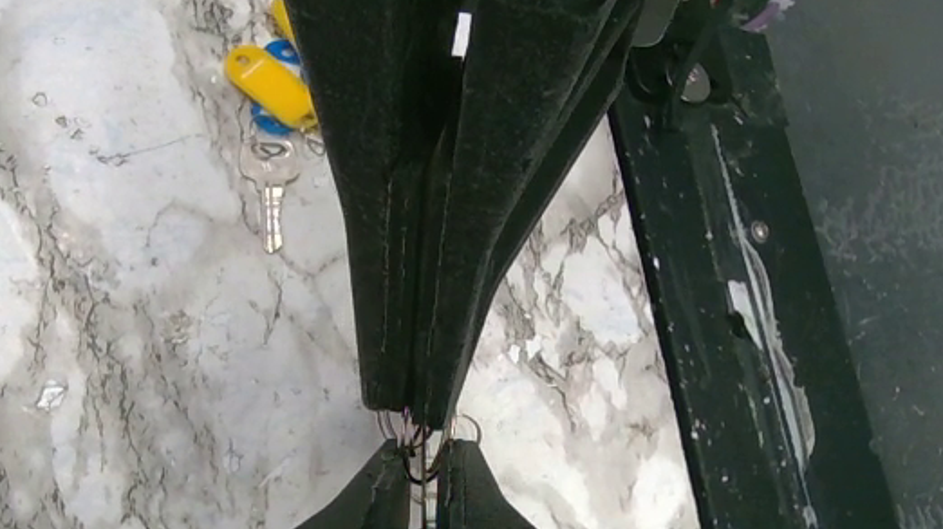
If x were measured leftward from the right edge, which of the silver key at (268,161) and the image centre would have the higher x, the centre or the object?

the object

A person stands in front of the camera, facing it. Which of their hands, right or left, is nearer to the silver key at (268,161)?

right

